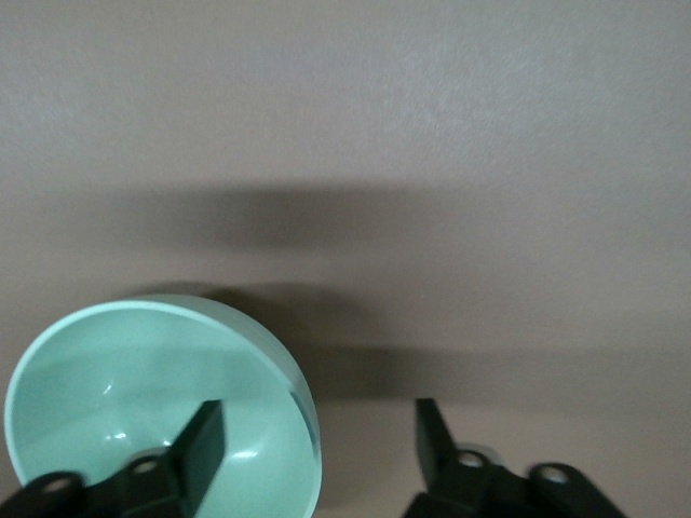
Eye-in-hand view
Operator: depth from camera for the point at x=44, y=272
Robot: 21.3 cm
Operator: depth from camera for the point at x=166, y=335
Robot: 20.4 cm
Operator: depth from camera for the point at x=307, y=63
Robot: 17.9 cm
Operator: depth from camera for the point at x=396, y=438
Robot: 21.9 cm
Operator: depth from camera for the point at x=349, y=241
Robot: 19.6 cm
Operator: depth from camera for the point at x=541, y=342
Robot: 20.0 cm
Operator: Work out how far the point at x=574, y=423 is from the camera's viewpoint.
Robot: 20.9 cm
